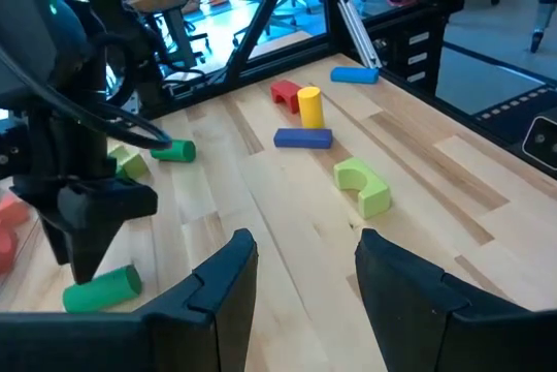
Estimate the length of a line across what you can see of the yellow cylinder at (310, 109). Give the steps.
Physical span ≈ 5.6 cm
Endpoints: (308, 87), (313, 129)
Apparent span = √((313 − 308)² + (129 − 87)²) = 42 px
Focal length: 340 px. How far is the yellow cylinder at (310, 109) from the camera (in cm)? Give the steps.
Distance = focal length × physical span ÷ apparent span = 340 × 5.6 ÷ 42 = 45.3 cm
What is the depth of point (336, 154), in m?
0.420
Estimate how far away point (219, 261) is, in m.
0.080
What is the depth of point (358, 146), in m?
0.422
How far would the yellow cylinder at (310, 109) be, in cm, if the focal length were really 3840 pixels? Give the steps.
Distance = focal length × physical span ÷ apparent span = 3840 × 5.6 ÷ 42 = 512.0 cm
